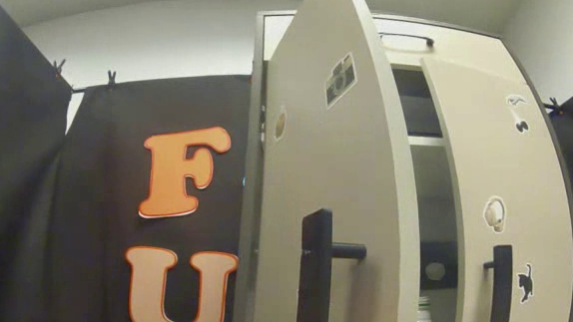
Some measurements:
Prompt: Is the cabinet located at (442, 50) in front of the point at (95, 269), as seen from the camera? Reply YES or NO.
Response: YES.

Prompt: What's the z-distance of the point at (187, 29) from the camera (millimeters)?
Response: Depth: 1419 millimeters.

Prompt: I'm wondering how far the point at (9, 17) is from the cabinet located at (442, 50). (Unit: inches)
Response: Around 39.6 inches, point to point.

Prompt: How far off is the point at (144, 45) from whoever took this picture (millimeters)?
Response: It's roughly 1360 millimeters from the lens.

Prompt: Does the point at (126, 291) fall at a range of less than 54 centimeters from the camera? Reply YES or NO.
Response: NO.

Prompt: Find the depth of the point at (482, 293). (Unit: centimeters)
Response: 29.4 centimeters or so.

